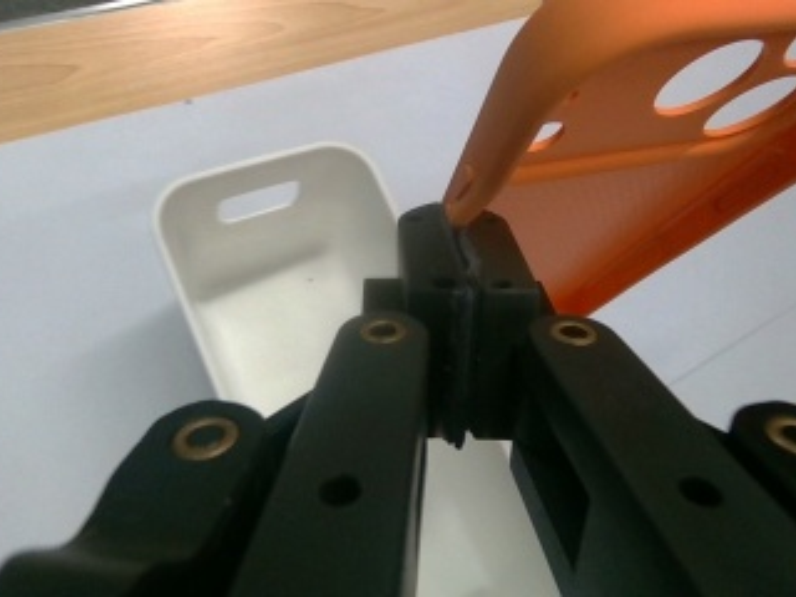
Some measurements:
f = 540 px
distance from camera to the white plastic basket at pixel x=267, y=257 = 302 millimetres
